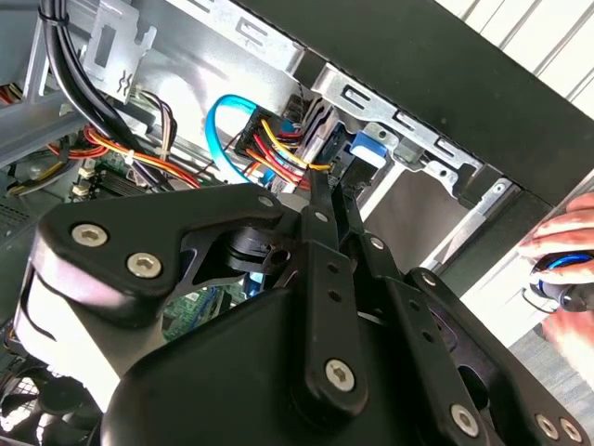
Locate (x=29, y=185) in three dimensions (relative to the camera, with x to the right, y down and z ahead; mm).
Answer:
(-236, -31, 321)

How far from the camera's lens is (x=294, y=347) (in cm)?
7.1

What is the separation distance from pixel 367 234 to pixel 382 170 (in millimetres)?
61

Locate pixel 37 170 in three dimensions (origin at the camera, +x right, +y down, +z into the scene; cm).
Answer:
(-23.8, -4.6, 33.5)

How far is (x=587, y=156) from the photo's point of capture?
0.499ft

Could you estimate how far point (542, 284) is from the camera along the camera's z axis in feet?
1.211

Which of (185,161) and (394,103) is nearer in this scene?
(394,103)

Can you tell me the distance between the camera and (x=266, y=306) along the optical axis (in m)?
0.081

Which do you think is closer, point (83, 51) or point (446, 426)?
point (446, 426)

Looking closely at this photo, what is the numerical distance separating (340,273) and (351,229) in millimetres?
50

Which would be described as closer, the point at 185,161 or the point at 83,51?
the point at 83,51

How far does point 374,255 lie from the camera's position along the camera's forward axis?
121 mm

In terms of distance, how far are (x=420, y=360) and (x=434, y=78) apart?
4.26 inches

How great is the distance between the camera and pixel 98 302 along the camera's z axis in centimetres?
6.6

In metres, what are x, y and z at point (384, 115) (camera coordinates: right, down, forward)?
(0.037, -0.043, 0.151)

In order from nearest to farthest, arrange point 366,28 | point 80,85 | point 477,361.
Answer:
point 477,361, point 366,28, point 80,85

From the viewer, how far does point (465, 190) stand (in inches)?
6.59

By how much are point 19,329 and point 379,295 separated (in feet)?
0.288

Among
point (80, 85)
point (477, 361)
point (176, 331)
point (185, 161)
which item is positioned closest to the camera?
point (477, 361)

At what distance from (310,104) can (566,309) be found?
0.317m

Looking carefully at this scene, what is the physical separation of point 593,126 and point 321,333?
150 mm

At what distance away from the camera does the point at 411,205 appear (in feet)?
0.899

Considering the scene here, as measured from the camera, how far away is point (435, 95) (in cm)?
14.2
